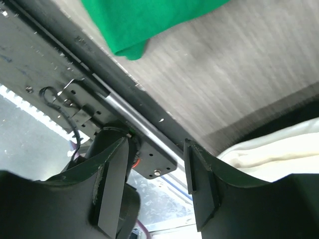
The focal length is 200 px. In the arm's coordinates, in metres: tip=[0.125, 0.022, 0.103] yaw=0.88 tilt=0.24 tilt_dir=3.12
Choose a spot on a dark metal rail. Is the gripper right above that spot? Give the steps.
Dark metal rail: at (60, 55)
Spot straight below the gripper: (170, 82)
Offset right in the picture ≈ -0.129 m
Offset up in the picture ≈ 0.023 m
Picture right, in the arm's axes = (cos(yaw), sin(yaw)) = (cos(0.88), sin(0.88)) = (0.637, 0.771)
Picture up, in the arm's axes = (-sin(yaw), cos(yaw)) = (-0.771, 0.637)
Move = offset right · picture right + offset up · picture up = -0.129 · (0.637, 0.771) + 0.023 · (-0.771, 0.637) = (-0.100, -0.085) m
Target = tip + move = (0.125, 0.022) + (-0.100, -0.085) = (0.025, -0.063) m
Length of the move = √((-0.100)² + (-0.085)²) = 0.131 m
Lined up (within 0.02 m)? 0.131 ≥ 0.02, so no
